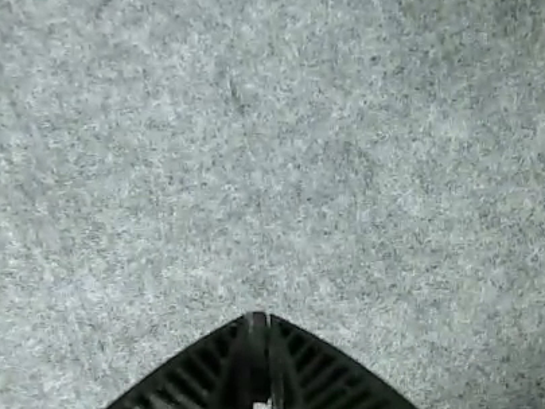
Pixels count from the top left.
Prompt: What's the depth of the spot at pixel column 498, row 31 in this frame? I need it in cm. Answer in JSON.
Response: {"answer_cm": 20.8}

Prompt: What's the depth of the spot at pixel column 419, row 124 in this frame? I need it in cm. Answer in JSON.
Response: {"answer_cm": 21.7}

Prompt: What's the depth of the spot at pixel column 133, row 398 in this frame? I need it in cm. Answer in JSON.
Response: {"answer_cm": 10.0}

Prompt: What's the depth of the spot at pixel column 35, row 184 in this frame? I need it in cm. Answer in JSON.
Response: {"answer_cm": 23.5}

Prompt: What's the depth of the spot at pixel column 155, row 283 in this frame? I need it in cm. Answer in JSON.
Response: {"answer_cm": 23.8}

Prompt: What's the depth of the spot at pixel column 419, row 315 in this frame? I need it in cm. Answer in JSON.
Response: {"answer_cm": 23.0}

